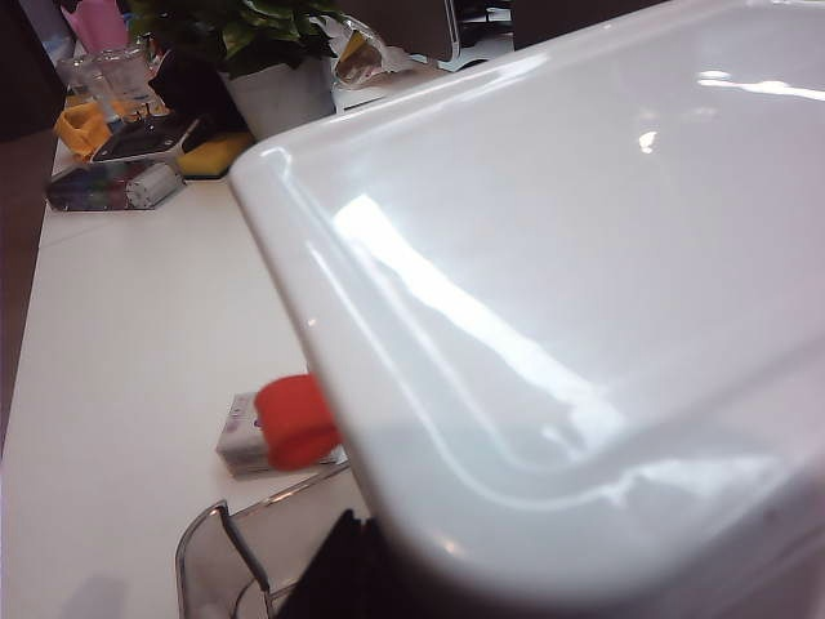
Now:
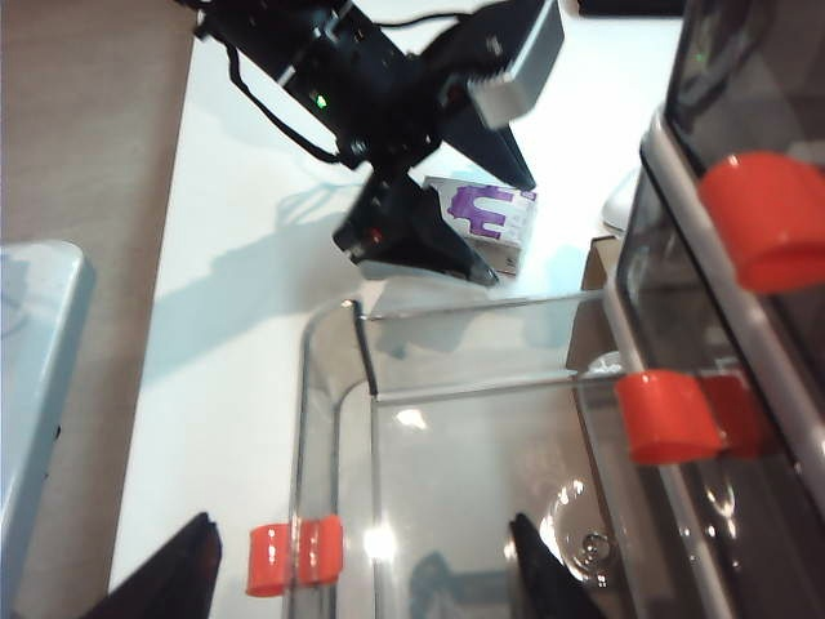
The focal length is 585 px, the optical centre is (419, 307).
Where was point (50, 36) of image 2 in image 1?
out of view
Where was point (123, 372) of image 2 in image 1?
out of view
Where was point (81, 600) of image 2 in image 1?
out of view
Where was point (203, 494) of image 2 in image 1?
out of view
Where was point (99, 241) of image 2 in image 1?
out of view
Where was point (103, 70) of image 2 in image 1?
out of view
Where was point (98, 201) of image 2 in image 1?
out of view
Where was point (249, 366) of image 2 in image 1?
out of view
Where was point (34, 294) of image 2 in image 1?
out of view
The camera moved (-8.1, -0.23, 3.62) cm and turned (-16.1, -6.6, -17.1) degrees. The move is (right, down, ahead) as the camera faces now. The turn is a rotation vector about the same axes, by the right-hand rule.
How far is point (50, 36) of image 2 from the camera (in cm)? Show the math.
In image 1: out of view, so can't triangulate
Depth by eye ≈ 237.7 cm
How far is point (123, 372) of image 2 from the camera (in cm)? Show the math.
In image 1: out of view, so can't triangulate
Depth by eye ≈ 131.6 cm
